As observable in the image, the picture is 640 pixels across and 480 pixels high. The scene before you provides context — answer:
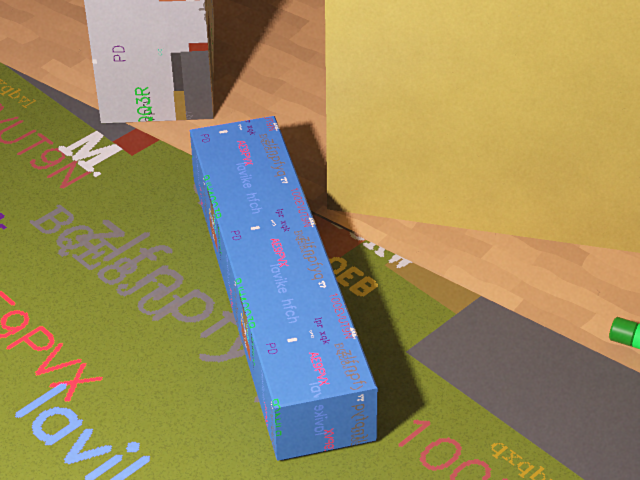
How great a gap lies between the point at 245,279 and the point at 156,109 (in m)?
0.169

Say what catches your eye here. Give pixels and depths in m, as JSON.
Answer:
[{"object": "box", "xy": [282, 291], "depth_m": 0.667}]

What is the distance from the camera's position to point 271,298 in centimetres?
66.4

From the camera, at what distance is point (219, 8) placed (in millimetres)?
893

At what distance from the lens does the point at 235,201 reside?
712 mm

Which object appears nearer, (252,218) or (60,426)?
(60,426)

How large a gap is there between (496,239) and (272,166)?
0.115 m

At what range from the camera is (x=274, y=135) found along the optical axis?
748mm

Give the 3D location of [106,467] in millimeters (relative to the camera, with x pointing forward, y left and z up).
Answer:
(642, 90, -96)

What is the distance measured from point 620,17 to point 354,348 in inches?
7.14

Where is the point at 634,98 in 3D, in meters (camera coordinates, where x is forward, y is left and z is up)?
(0.675, -0.140, 0.063)

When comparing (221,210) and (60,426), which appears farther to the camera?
(221,210)

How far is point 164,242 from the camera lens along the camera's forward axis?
74.6 cm

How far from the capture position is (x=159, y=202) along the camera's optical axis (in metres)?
0.768

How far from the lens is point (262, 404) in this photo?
0.656 meters

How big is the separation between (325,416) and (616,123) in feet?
0.626

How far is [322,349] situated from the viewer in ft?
2.104
